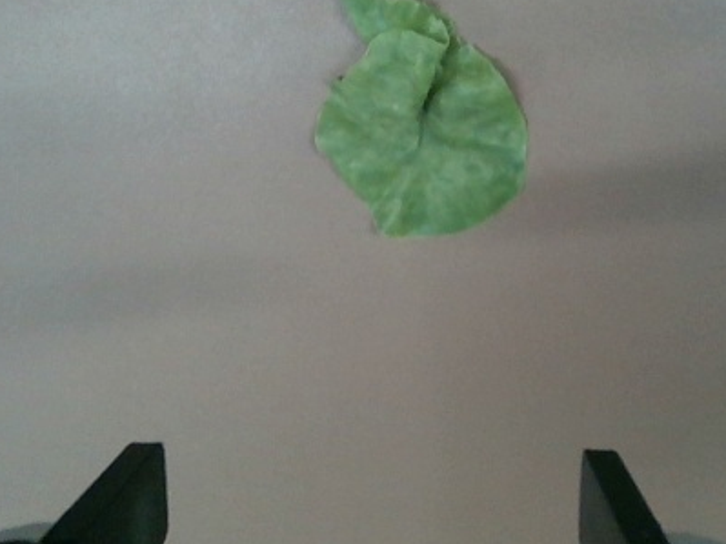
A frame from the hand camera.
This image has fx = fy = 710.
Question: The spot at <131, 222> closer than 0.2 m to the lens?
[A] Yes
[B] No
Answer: [B] No

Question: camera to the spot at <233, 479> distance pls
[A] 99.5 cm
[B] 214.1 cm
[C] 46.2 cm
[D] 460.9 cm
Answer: [C] 46.2 cm

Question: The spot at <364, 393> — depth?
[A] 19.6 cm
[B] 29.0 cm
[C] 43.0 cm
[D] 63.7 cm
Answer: [C] 43.0 cm

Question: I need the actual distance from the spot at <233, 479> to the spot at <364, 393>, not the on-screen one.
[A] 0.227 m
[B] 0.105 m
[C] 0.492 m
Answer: [B] 0.105 m

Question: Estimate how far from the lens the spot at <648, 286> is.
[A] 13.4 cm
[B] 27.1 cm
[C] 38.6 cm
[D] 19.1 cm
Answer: [C] 38.6 cm

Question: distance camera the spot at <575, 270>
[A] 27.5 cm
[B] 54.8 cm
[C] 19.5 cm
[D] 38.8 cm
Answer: [D] 38.8 cm

